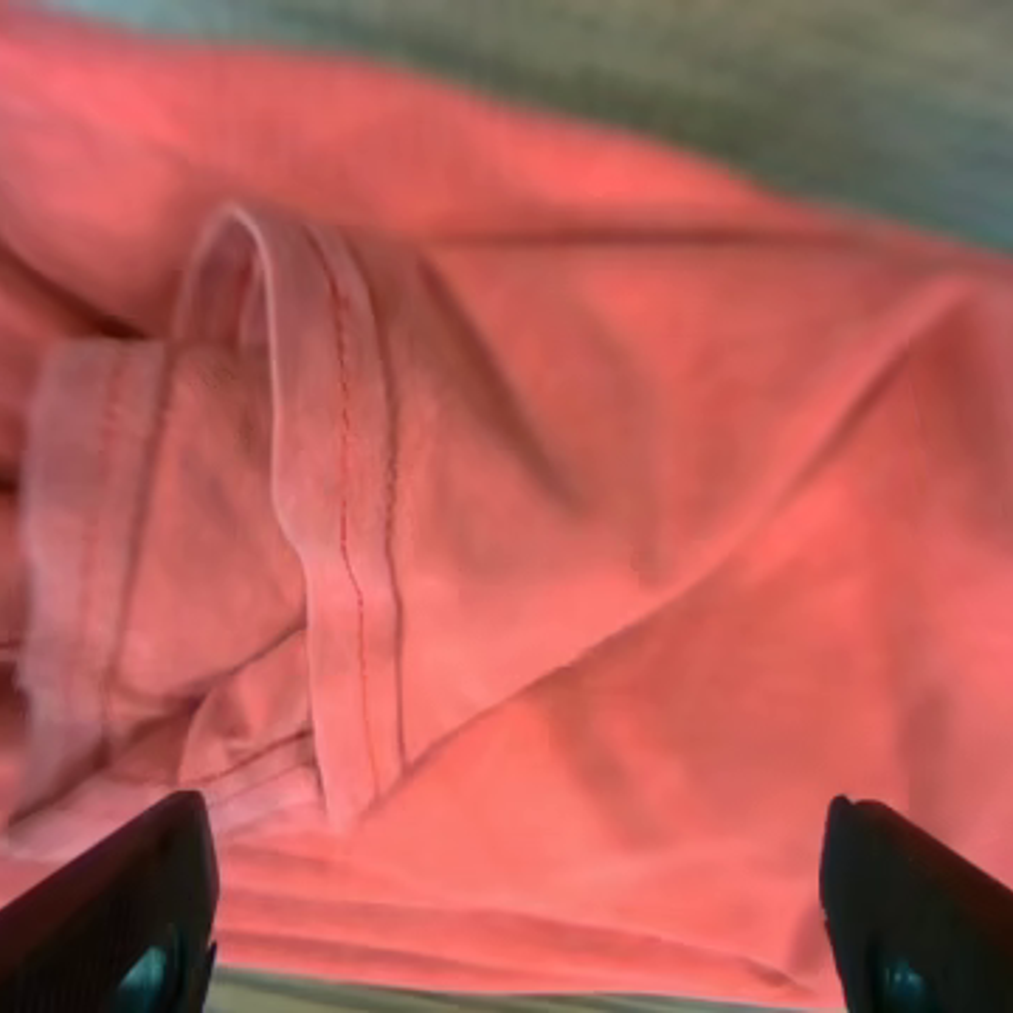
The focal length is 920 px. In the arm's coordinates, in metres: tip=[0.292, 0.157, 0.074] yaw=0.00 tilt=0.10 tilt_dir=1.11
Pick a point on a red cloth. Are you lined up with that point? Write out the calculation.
Red cloth: at (544, 516)
Spot straight below the gripper: (523, 567)
Error right in the image ≈ 0.003 m
Error up in the image ≈ 0.009 m
Image right, in the arm's axes = (cos(yaw), sin(yaw)) = (cos(0.00), sin(0.00)) = (1.000, 0.000)
Image up, in the arm's axes = (-sin(yaw), cos(yaw)) = (0.000, 1.000)
Move = error right * image right + error up * image up = 0.003 * (1.000, 0.000) + 0.009 * (0.000, 1.000) = (0.003, 0.009) m
New position = tip + move = (0.292, 0.157) + (0.003, 0.009) = (0.295, 0.166) m
Distance to move = sqrt(0.003^2 + 0.009^2) = 0.009 m
Lined up (within 0.02 m)? 0.009 < 0.02, so yes
